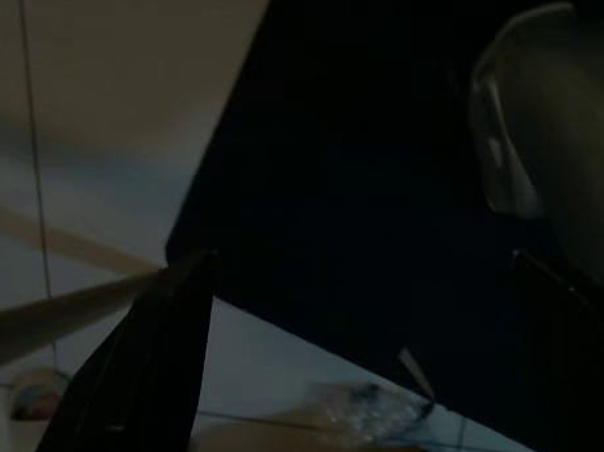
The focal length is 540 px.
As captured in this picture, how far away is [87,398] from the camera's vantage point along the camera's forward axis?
0.07 m

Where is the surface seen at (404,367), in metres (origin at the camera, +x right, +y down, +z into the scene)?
(0.136, 0.187, 0.722)

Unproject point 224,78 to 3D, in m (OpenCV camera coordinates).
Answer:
(-0.091, -0.175, 0.643)

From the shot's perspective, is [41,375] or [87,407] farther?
[41,375]

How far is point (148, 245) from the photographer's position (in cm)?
71.4

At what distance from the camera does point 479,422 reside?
743mm

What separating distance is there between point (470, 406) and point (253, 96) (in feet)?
1.63

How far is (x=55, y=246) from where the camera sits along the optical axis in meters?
0.73

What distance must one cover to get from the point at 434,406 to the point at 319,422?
0.16 m

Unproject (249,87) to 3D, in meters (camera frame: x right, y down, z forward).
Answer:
(-0.061, -0.163, 0.636)

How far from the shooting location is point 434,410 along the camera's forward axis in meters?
0.75

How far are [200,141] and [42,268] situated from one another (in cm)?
28.3

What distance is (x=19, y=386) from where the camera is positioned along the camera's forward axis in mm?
798

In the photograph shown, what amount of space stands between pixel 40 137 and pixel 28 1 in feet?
0.52

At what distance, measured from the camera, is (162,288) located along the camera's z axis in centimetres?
9.3

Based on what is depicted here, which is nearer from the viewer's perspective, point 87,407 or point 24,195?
point 87,407

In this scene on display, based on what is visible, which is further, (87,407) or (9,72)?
(9,72)

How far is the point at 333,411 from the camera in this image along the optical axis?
2.493ft

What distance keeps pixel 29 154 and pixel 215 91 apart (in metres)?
0.25

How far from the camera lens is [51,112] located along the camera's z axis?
678mm

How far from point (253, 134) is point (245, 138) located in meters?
0.01
